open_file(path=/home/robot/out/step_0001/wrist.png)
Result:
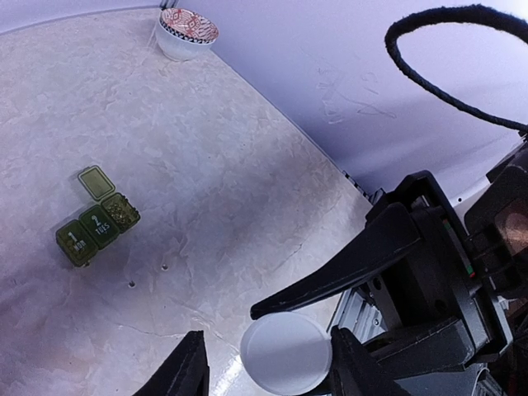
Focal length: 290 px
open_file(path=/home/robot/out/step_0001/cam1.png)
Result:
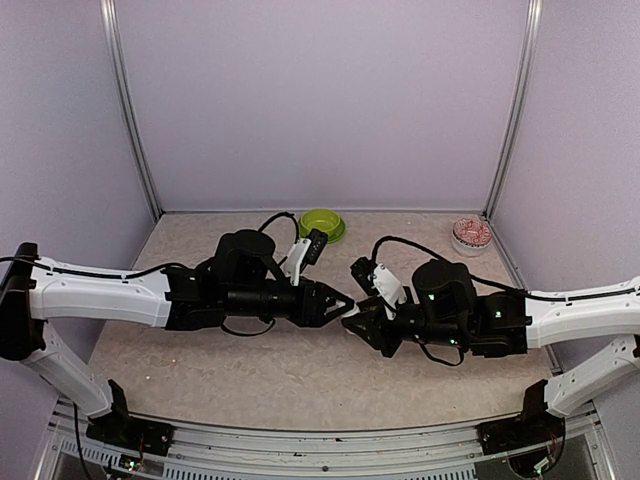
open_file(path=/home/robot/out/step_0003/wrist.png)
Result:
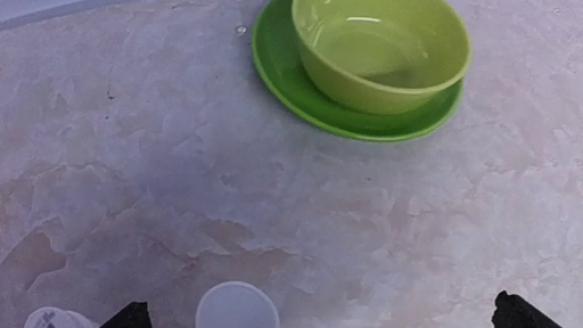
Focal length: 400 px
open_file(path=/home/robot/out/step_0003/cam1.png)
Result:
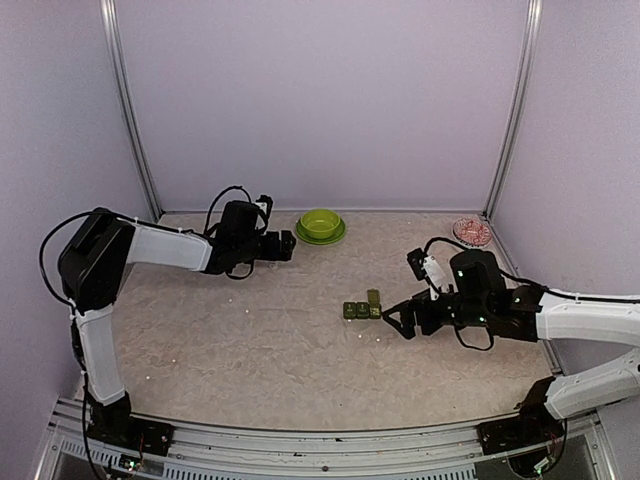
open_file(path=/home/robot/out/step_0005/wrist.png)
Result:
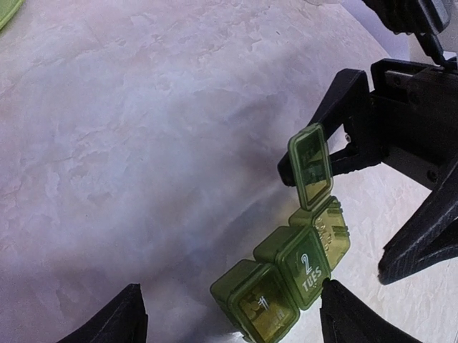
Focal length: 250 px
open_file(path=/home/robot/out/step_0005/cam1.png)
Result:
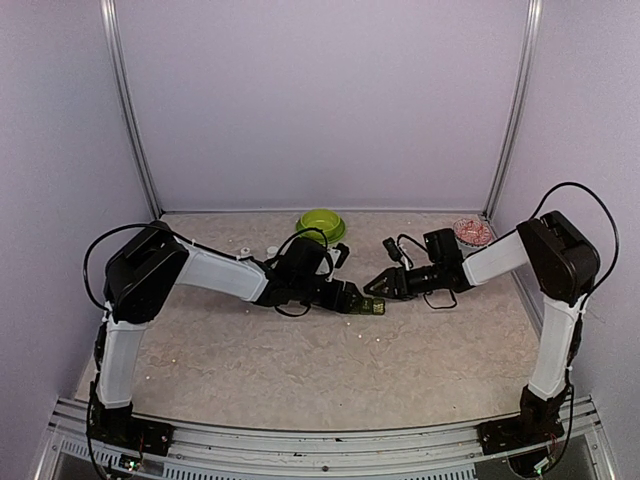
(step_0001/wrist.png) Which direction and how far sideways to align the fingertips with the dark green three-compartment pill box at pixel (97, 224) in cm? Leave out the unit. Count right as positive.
-16.3

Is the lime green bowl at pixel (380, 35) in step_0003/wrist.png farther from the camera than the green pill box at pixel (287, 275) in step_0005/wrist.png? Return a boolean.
True

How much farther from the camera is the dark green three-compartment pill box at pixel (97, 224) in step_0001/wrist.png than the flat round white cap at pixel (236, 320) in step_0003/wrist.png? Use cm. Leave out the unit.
12.3

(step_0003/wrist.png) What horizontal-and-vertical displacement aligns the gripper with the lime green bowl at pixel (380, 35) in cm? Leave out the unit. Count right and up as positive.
(+4.4, +2.2)

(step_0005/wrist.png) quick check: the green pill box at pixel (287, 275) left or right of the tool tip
right

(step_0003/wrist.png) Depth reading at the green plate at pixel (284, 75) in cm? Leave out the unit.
25.0

